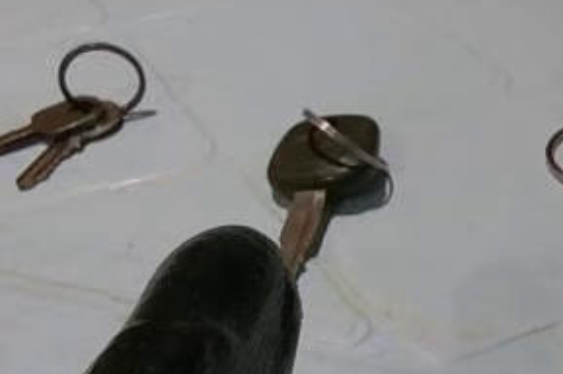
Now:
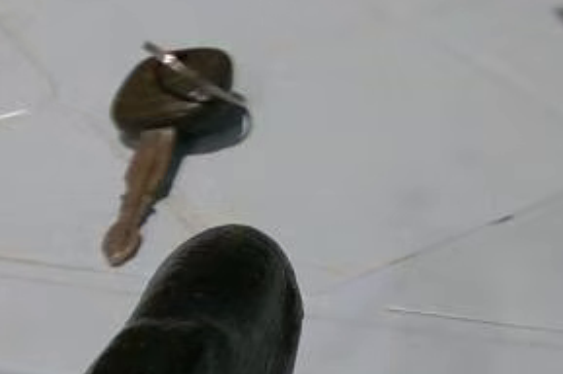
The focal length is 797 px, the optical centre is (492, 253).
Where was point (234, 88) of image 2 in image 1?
[380, 154]
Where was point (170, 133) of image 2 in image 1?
[321, 195]
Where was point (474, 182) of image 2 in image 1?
out of view
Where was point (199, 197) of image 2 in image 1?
[345, 257]
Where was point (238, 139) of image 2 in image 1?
[381, 202]
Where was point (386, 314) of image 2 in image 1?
out of view
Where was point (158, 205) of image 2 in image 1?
[308, 264]
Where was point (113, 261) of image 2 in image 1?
hidden
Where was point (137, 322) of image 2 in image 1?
on the gripper
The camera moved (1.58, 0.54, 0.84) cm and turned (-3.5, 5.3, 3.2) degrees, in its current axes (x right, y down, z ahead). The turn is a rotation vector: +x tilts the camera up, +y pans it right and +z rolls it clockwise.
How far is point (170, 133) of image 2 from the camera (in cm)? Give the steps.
Same point in image 1: (321, 195)
Lens distortion: small
With the camera's turn undone = (321, 195) rotated by (3.5, -5.3, -3.2) degrees = (236, 156)
Parallax in x = 236 − 170 = 66 px
Pixels from centre = 236 − 492 = -256 px
Depth = (focal length × move right − pixels from centre × move ahead) ÷ parallax = (797 × 1.58 − (-256) × 0.84) ÷ 66 = (1259.26 − (-215.04)) ÷ 66 = 1474.3 ÷ 66 = 22.3 cm
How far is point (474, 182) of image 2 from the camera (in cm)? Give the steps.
Same point in image 1: out of view, so can't triangulate
Depth ≈ 22.0 cm
